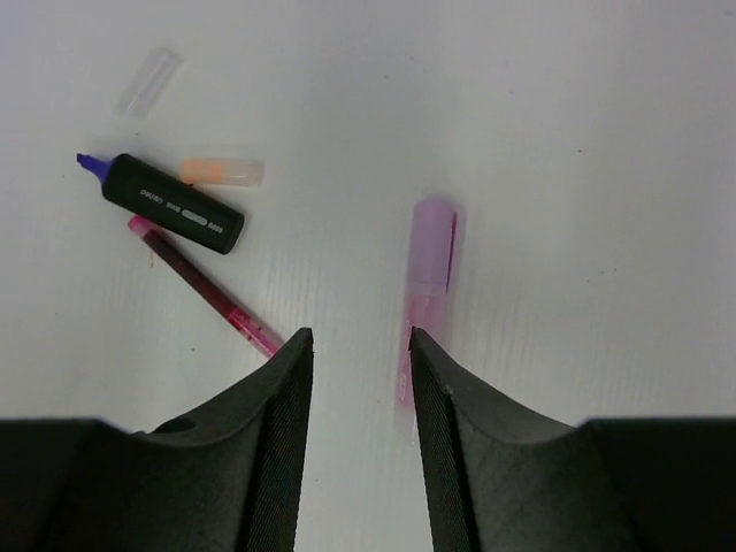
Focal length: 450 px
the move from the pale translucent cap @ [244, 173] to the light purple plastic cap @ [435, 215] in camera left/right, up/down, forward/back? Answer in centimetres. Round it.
10 cm right / 3 cm down / 3 cm back

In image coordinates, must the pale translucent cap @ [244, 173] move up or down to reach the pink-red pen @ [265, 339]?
Down

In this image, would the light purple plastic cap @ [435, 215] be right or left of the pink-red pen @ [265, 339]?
Right

